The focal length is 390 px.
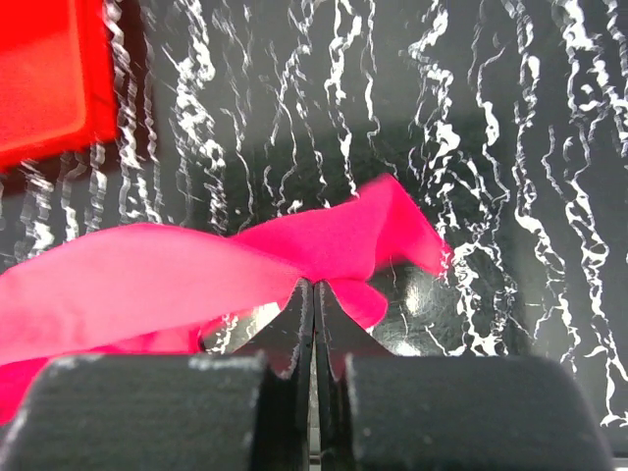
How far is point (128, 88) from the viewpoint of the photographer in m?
0.57

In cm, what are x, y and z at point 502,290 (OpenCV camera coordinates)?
(21.8, 6.0, 44.9)

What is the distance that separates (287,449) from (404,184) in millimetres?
445

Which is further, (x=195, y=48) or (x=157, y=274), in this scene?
(x=195, y=48)

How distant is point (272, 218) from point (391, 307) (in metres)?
0.19

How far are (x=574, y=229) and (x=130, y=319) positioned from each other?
0.47 meters

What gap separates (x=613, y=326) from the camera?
16.69 inches

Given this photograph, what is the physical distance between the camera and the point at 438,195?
18.54 inches

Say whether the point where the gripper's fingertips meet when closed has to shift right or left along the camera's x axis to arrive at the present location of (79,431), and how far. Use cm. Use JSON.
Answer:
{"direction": "left", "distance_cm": 1.7}

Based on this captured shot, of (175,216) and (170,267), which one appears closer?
(170,267)

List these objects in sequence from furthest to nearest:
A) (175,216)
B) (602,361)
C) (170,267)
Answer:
(175,216) > (602,361) > (170,267)

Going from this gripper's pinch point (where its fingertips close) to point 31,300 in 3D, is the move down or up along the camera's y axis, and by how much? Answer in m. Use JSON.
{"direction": "down", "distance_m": 0.025}

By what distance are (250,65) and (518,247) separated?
1.388 ft

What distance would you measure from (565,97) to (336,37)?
0.962 ft

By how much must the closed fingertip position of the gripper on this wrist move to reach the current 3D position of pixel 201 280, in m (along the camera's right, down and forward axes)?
(-0.077, 0.008, 0.111)

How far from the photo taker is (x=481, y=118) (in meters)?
0.47

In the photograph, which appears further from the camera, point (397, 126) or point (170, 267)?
point (397, 126)

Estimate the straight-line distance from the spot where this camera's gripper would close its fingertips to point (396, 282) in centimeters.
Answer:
34.2

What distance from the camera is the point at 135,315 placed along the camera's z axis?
10.56 inches

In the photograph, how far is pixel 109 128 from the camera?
550 millimetres

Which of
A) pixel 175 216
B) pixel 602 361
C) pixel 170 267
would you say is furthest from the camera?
pixel 175 216

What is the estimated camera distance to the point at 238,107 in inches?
20.95

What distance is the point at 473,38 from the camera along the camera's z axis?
0.47 meters

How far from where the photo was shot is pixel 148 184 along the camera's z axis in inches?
21.80

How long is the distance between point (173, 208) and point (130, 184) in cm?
7.9

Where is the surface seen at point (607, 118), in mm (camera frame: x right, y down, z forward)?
(334, -140, 437)

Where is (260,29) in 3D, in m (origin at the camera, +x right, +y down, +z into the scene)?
(-0.080, -0.293, 0.532)
